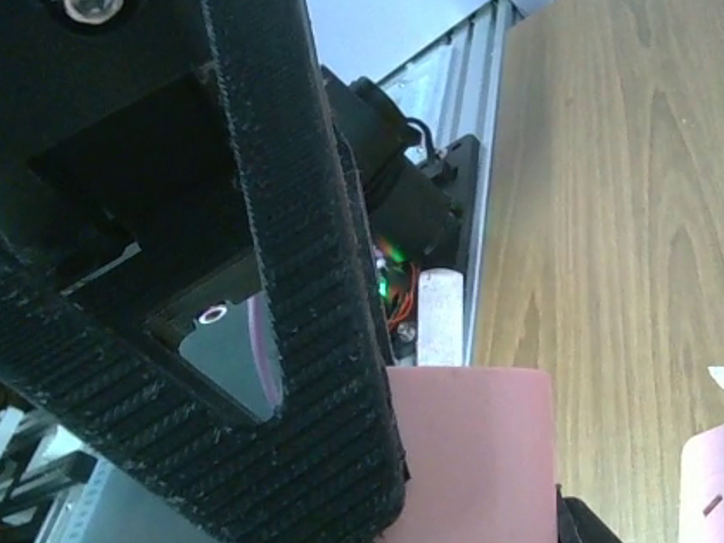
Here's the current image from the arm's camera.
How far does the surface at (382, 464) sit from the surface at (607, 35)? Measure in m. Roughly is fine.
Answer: Approximately 0.51 metres.
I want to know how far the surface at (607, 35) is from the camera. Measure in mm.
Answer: Approximately 496 millimetres.
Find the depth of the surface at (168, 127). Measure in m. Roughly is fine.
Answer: Approximately 0.12 metres.
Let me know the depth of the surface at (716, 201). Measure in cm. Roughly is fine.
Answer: Approximately 33 centimetres.
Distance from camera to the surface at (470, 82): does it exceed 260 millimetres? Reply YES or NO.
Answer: YES.
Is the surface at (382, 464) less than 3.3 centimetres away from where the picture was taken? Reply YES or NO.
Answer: NO.
